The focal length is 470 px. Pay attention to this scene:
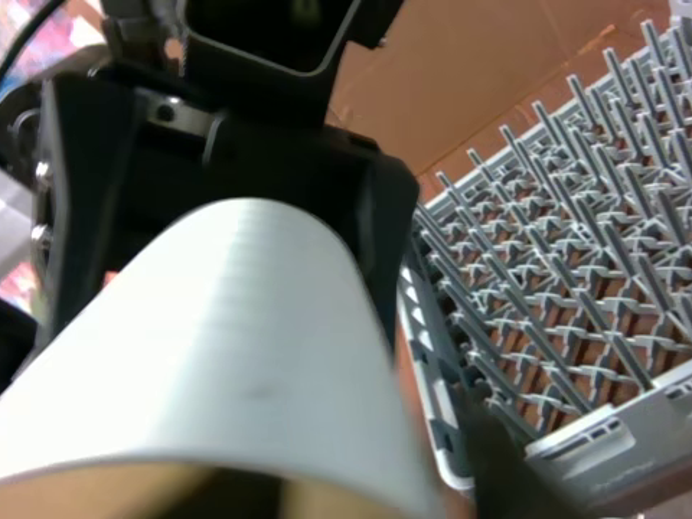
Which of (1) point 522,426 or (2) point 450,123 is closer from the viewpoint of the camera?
(1) point 522,426

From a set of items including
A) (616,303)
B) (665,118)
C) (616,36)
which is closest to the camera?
(616,303)

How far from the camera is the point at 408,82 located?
2.647 feet

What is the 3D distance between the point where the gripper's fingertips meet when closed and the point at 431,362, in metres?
0.39

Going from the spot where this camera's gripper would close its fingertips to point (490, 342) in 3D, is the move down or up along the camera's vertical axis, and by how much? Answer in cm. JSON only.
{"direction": "down", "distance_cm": 5.6}

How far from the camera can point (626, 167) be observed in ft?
1.64

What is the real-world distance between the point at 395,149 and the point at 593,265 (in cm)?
48.1

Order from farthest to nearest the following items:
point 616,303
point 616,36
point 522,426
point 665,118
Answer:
point 616,36 → point 665,118 → point 616,303 → point 522,426

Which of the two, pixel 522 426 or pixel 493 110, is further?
pixel 493 110

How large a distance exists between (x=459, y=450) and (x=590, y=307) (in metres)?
0.44

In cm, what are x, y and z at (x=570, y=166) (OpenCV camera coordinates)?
(29.8, -12.3, 60.2)

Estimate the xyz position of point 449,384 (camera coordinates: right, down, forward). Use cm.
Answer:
(10.2, 12.3, 45.7)

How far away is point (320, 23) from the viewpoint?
5.32 inches

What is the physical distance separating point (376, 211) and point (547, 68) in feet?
2.66

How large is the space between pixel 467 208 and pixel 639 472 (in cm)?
42.6

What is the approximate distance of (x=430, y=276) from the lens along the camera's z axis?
24.92 inches

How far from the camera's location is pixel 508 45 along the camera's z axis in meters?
0.78

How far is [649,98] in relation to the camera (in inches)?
22.11

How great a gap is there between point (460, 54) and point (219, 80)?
0.74 meters

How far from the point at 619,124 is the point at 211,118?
60.1 cm

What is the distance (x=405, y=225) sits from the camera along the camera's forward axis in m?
0.15

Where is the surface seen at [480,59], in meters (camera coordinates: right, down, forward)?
(0.234, -0.345, 0.792)

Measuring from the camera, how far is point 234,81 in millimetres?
145

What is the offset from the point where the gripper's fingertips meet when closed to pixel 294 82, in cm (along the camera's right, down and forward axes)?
(-2.1, -8.9, 5.1)

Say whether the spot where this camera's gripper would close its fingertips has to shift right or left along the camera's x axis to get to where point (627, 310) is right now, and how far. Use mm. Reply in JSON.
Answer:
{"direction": "right", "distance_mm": 266}

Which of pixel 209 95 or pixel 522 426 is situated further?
pixel 522 426

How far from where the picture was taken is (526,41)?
0.78 meters
